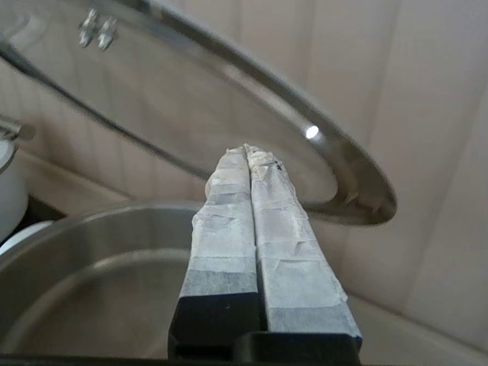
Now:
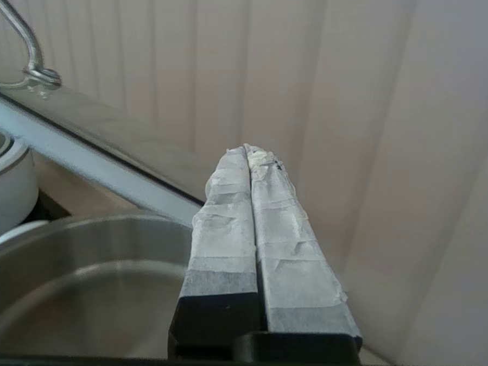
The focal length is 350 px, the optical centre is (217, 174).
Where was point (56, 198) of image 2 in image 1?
[45, 200]
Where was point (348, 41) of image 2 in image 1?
[344, 12]
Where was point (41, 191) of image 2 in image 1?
[30, 194]
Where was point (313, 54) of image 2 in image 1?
[310, 27]
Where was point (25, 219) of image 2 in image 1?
[19, 224]
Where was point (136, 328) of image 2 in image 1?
[159, 312]
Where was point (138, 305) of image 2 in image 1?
[156, 290]
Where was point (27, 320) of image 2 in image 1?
[49, 319]
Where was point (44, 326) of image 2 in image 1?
[67, 322]
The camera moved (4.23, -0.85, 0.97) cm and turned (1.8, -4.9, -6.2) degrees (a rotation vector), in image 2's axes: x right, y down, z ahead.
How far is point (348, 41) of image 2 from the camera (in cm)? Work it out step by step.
Same point in image 1: (344, 12)
Lens distortion: small
Corrected for the turn = (344, 12) rotated by (-1.8, 4.9, 6.2) degrees = (394, 36)
Shift in x = 394 - 348 = 46 px
Pixels from centre = 394 - 217 = 177 px
Depth = (focal length * move right - pixels from centre * move ahead) / shift = (350 * 4.23 - 177 * 0.97) / 46 = (1480.5 - 171.69) / 46 = 1308.81 / 46 = 28.5 cm
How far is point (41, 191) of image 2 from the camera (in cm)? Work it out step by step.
Same point in image 1: (30, 194)
Lens distortion: small
Corrected for the turn = (30, 194) rotated by (-1.8, 4.9, 6.2) degrees = (65, 186)
Shift in x = 65 - 41 = 24 px
Pixels from centre = 65 - 217 = -152 px
Depth = (focal length * move right - pixels from centre * move ahead) / shift = (350 * 4.23 - (-152) * 0.97) / 24 = (1480.5 - (-147.44)) / 24 = 1627.94 / 24 = 67.8 cm
